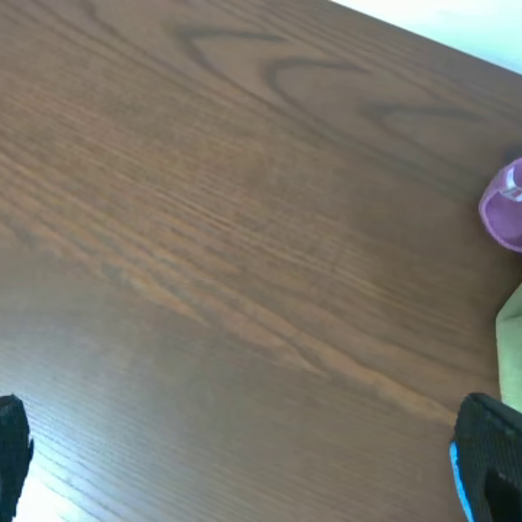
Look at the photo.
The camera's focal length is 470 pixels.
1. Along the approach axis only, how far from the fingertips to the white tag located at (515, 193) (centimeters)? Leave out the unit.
32.4
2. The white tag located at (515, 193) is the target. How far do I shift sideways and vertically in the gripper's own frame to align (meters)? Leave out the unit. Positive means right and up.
(0.242, -0.046)
